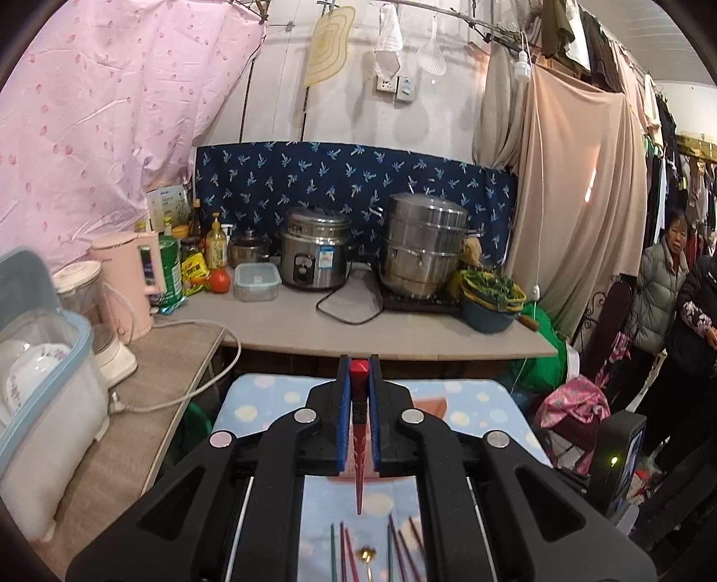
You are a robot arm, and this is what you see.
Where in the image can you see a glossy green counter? Not in the image
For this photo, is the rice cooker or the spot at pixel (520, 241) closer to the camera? rice cooker
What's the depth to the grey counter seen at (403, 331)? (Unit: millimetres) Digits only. 791
